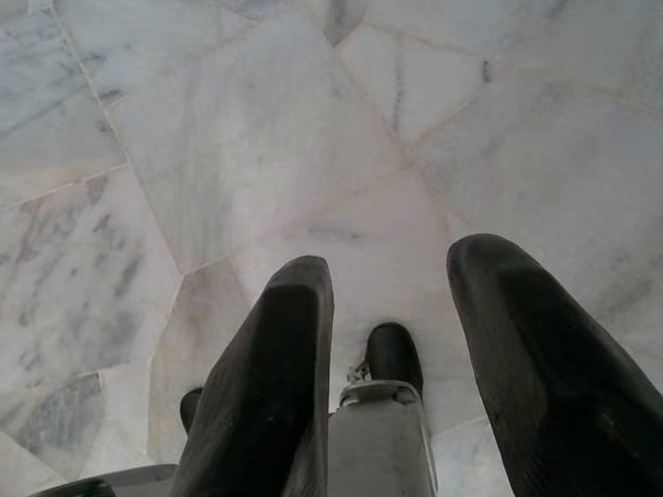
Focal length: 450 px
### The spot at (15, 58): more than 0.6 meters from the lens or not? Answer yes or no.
yes

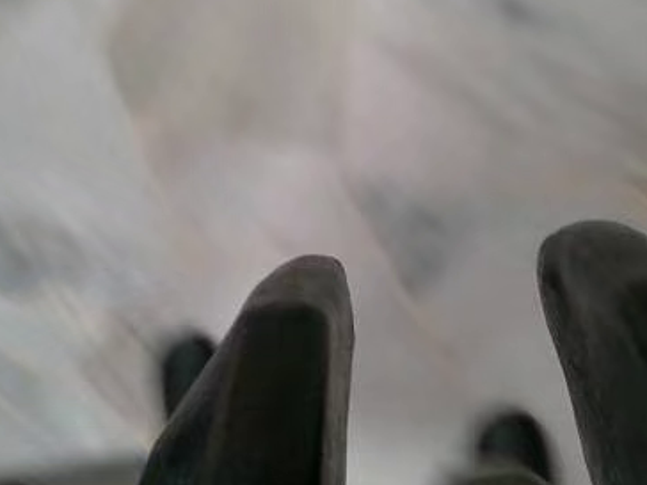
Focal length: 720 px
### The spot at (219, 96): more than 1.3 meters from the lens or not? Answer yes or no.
no

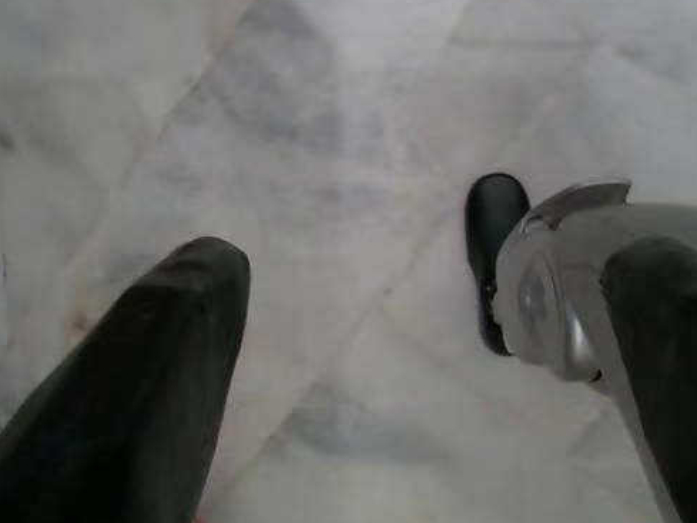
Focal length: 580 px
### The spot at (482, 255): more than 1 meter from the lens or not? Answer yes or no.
no

